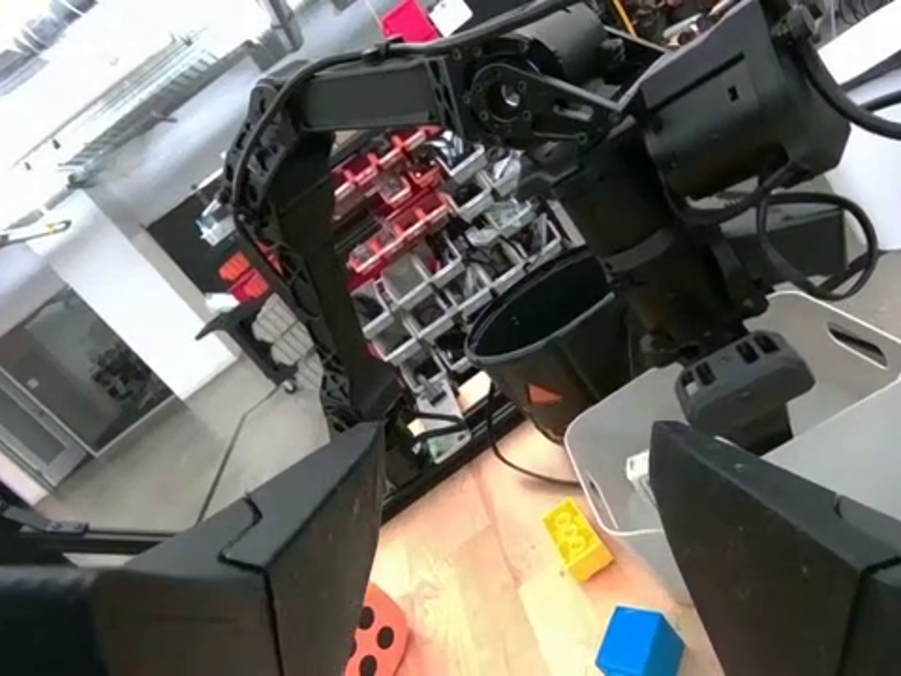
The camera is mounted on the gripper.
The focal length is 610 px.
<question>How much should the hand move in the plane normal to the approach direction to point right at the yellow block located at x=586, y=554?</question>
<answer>8.2 centimeters right / 23.8 centimeters down</answer>
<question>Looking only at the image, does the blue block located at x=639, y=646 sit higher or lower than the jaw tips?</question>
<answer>Lower</answer>
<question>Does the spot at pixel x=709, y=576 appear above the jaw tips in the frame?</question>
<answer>No</answer>
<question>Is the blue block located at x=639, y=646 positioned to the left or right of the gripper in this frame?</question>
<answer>Right</answer>
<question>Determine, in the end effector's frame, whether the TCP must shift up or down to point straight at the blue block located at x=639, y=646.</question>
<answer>Down</answer>
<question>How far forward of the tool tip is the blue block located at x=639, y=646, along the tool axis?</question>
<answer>16.0 centimeters</answer>
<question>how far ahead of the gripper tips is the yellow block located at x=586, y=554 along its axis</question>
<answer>25.5 centimeters</answer>
